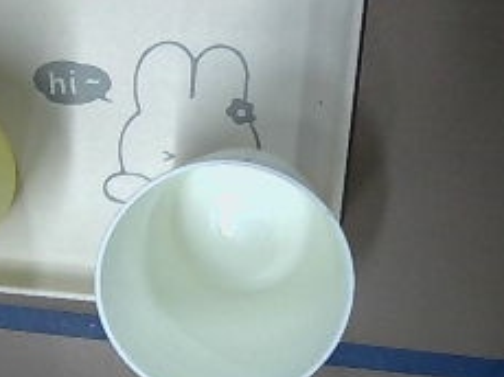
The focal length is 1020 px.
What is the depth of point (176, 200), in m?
0.384
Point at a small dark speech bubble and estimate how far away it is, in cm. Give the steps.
Position in the image: (64, 82)
Endpoints: (33, 82), (110, 82)
Apparent span = 110 - 33 = 77 px
Actual span ~ 2.8 cm
Depth = focal length * actual span / apparent span = 1020 * 2.8 / 77 = 37.1 cm
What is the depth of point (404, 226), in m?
0.387
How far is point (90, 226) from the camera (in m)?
0.387
